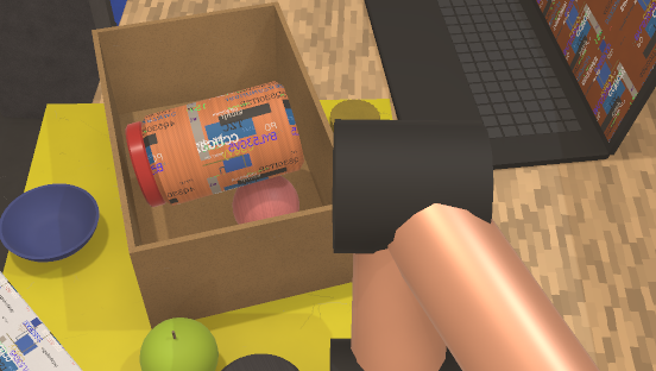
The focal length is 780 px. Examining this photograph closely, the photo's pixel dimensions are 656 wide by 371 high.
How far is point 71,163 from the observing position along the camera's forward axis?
0.87m

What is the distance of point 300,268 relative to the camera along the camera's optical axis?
72.8 cm

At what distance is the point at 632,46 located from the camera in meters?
0.83

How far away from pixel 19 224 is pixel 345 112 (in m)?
0.36

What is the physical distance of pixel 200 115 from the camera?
0.71 meters

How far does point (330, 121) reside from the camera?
88.2 centimetres

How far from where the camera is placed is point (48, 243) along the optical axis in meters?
0.79

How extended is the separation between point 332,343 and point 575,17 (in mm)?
573

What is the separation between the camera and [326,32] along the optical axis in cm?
103.0

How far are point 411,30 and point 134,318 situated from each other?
1.695 ft

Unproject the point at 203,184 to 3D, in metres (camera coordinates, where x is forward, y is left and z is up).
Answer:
(0.719, 0.113, 0.000)

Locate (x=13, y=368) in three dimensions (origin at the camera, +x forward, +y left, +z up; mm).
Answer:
(471, 187, -109)

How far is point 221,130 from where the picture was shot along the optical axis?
0.71 meters

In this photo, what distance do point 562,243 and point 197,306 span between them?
37.7cm
